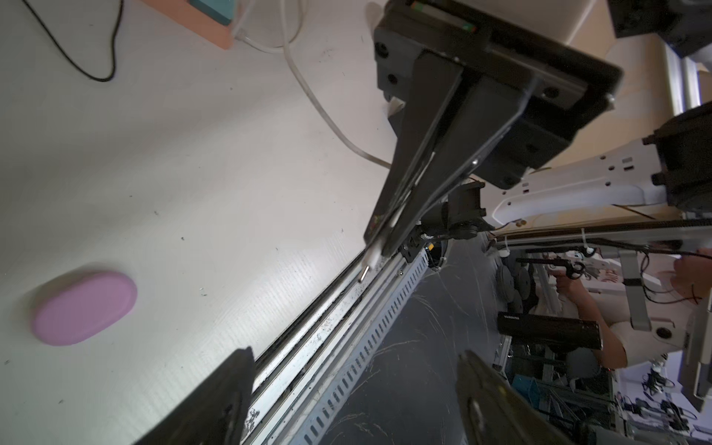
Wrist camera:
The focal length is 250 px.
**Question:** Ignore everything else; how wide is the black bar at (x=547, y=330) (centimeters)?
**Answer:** 6.9 centimeters.

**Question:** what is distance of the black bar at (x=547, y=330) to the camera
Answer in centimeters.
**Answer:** 66.1 centimeters.

